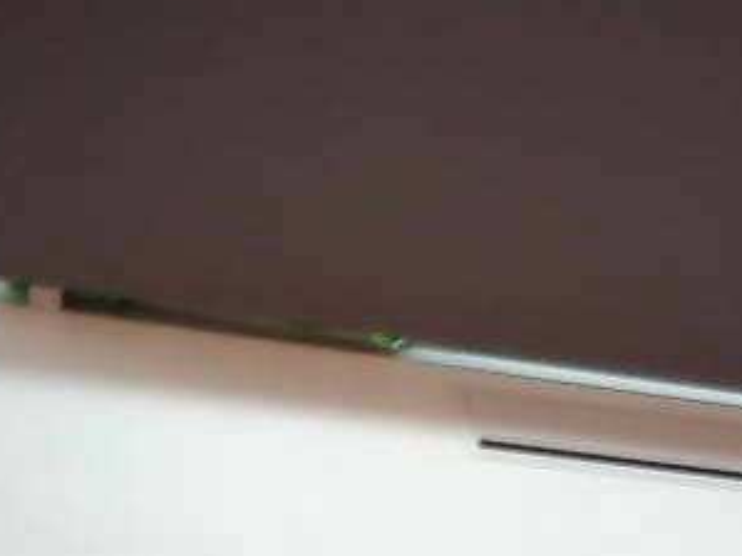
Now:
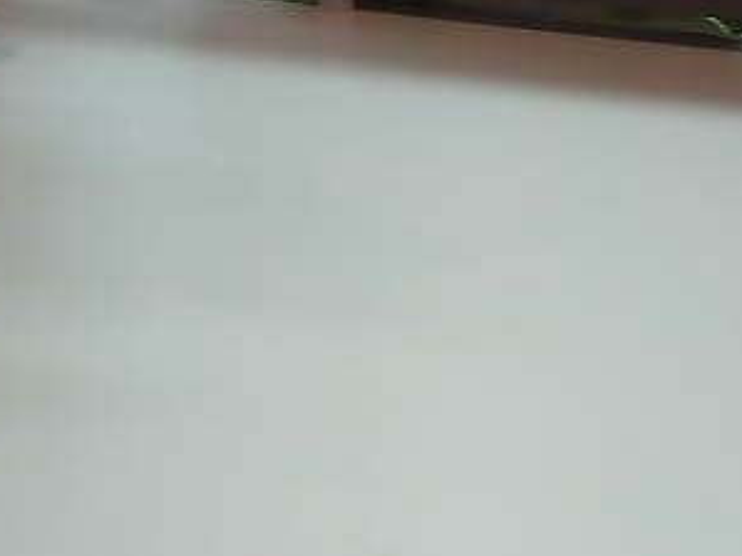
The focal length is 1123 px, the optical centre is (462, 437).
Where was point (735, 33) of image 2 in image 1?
[387, 343]
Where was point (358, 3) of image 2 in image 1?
[65, 306]
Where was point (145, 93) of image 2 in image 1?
out of view
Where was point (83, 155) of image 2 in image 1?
out of view
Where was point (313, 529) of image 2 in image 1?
out of view
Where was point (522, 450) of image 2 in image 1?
out of view
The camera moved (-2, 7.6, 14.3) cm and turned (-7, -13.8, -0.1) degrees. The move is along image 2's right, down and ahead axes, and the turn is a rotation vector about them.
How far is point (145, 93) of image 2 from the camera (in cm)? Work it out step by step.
Match in image 1: out of view, so can't triangulate
Depth ≈ 58.1 cm
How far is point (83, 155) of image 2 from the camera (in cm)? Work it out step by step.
Match in image 1: out of view, so can't triangulate
Depth ≈ 51.4 cm
